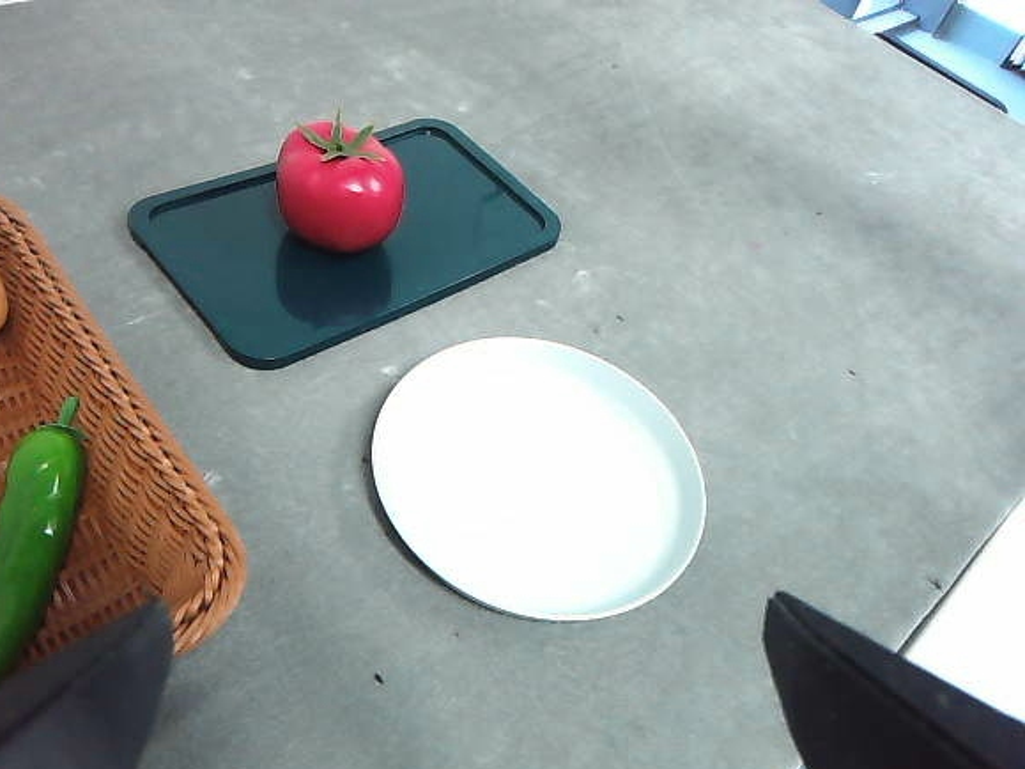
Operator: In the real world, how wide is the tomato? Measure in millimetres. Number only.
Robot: 80
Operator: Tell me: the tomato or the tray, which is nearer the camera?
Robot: tomato
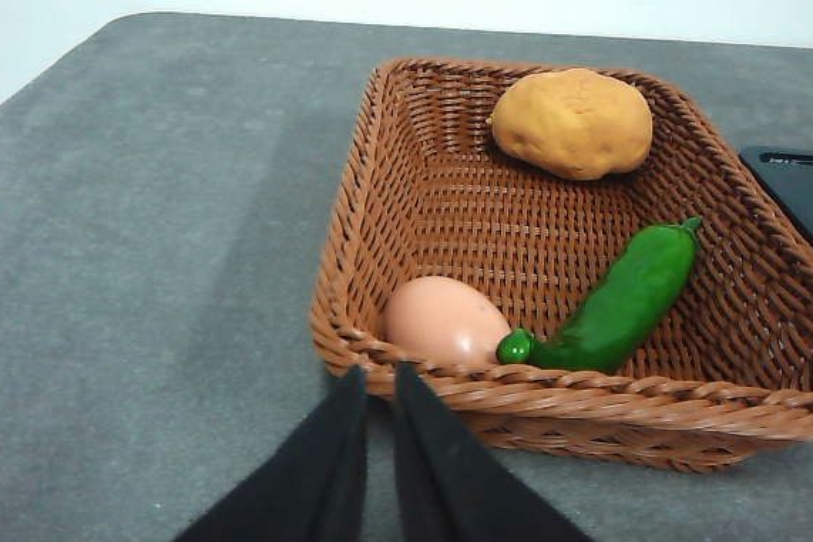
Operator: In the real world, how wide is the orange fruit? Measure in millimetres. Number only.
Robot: 65
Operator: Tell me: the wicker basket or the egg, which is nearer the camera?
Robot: egg
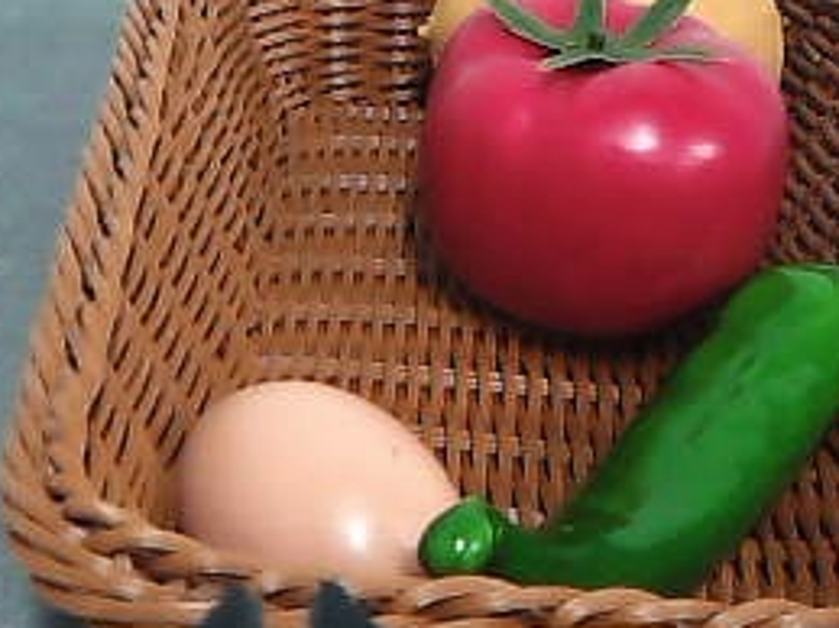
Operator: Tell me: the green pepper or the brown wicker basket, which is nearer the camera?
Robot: green pepper
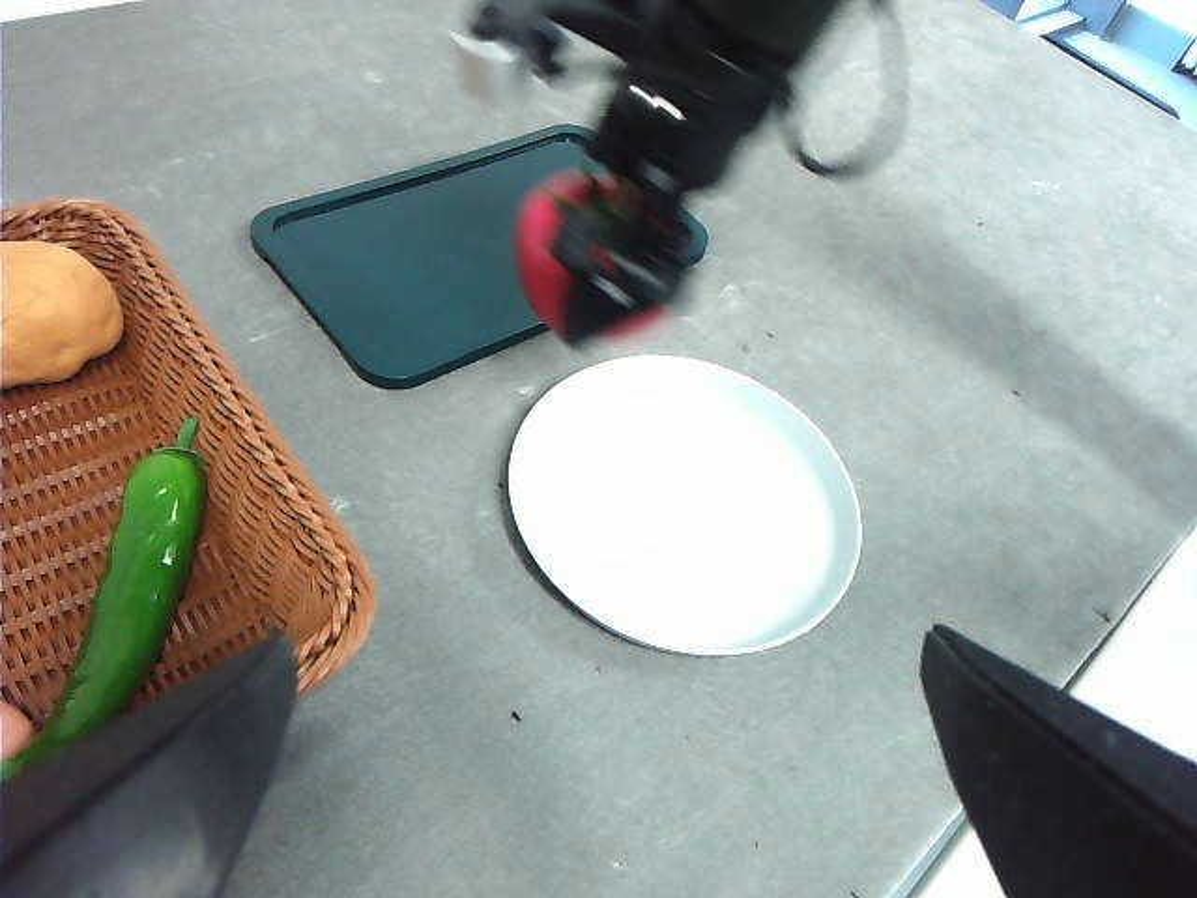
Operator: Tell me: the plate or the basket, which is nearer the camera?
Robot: basket
